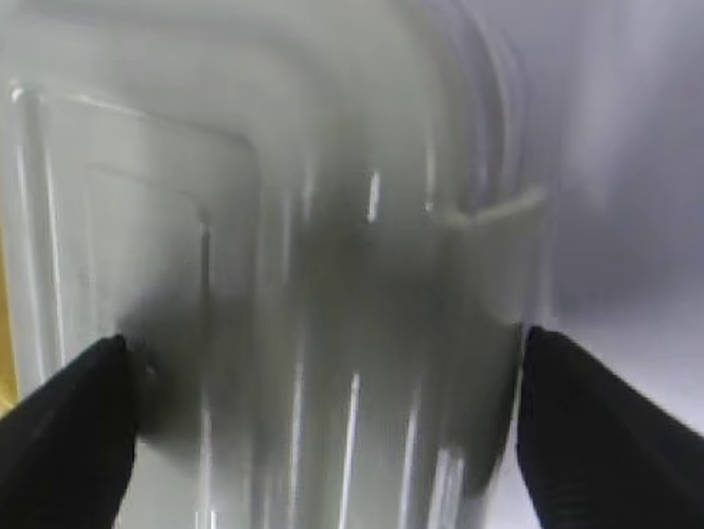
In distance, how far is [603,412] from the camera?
92 mm

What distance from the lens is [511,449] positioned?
0.153 m

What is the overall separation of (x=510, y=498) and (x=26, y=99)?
127 mm

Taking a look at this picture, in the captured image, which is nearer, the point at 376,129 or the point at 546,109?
the point at 376,129

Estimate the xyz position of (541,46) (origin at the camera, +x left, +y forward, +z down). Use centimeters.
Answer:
(-3.4, 12.6, -3.9)

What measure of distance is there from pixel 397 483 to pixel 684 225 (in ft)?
0.213

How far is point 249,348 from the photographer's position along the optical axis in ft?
0.345

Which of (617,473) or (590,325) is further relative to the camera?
(590,325)

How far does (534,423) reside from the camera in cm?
11.4

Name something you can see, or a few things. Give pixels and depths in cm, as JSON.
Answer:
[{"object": "box", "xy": [300, 203], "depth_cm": 9.2}]

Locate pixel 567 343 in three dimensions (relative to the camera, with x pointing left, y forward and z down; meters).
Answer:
(-0.034, 0.113, 0.012)

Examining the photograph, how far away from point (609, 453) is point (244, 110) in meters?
0.064

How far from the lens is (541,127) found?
0.130 m

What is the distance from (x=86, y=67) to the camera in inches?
4.27

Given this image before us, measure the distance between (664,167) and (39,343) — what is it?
0.395ft

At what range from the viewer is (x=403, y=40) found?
8.4 cm

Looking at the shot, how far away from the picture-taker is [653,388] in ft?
0.434
